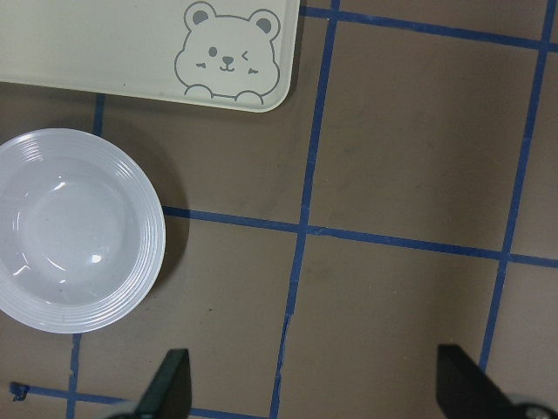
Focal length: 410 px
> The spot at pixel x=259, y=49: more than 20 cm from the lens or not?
yes
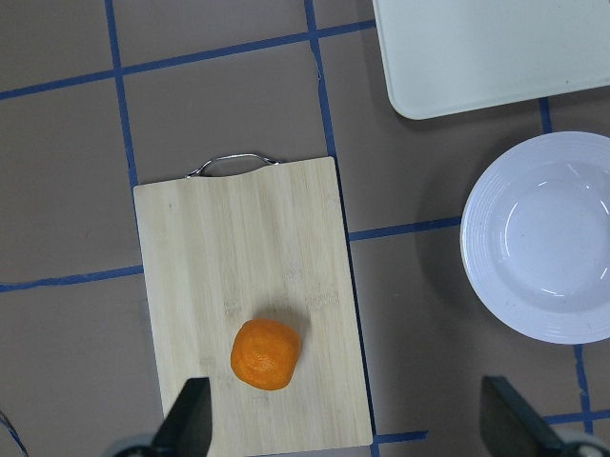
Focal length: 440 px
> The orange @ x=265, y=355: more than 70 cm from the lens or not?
no
